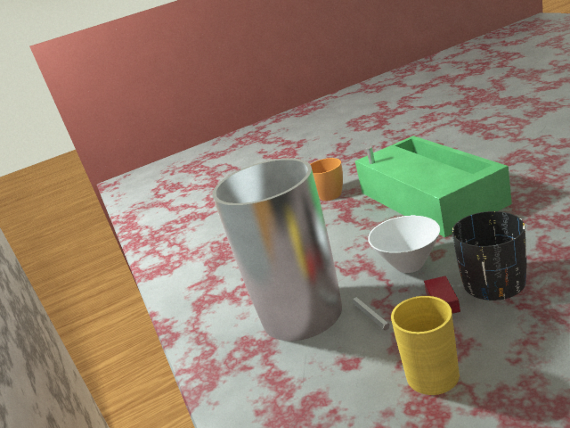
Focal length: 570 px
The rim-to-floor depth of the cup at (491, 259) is 6.3 centimetres.
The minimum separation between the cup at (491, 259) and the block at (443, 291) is 1.4 centimetres.
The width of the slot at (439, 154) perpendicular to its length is 3.2 centimetres.
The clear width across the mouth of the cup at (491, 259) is 6.8 centimetres.
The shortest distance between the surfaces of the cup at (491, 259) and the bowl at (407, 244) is 2.7 centimetres.
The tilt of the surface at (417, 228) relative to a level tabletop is 62°.
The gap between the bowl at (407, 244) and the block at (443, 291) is 3.0 centimetres.
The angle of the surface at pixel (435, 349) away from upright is 2°.
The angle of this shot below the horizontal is 25°.
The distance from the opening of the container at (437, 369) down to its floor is 6.6 centimetres.
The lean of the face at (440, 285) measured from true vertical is 90°.
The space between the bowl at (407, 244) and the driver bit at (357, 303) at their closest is 5.7 centimetres.
